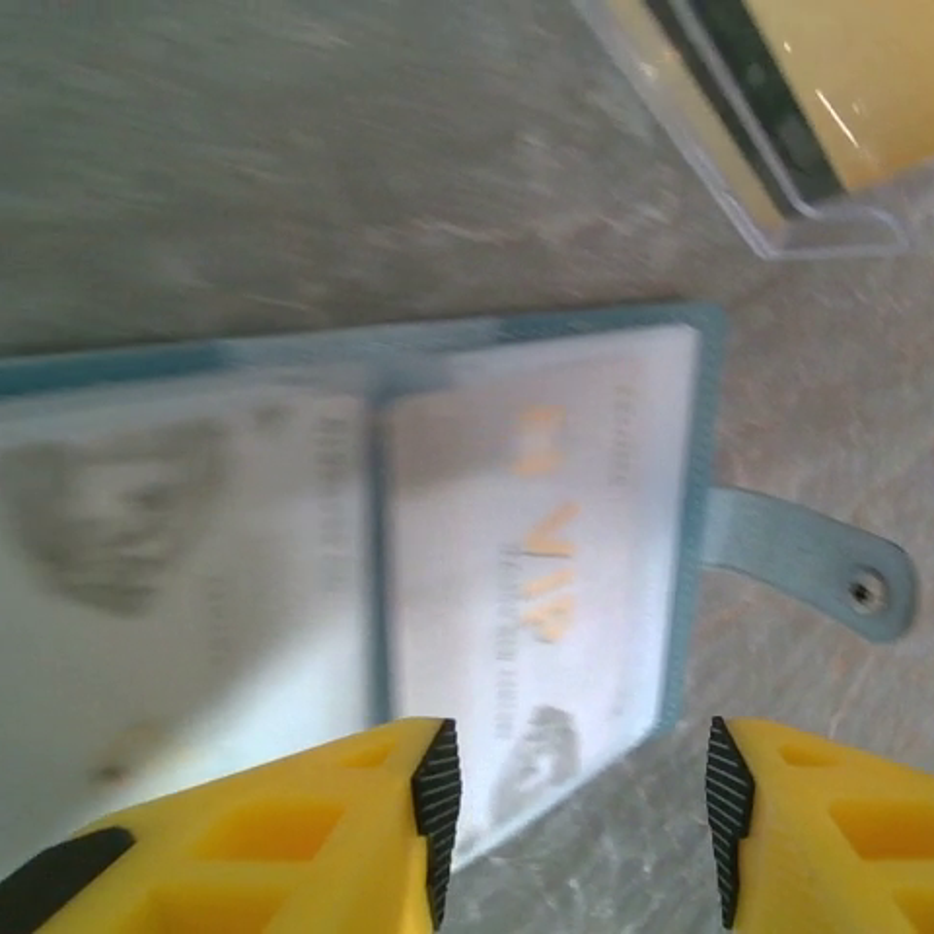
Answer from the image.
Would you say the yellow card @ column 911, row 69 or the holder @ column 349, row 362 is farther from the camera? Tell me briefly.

Farther: the yellow card

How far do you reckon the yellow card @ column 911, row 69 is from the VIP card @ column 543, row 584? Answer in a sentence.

It's about 10.9 cm.

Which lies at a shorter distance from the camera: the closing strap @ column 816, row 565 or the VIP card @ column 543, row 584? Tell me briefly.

The VIP card, by the look of it.

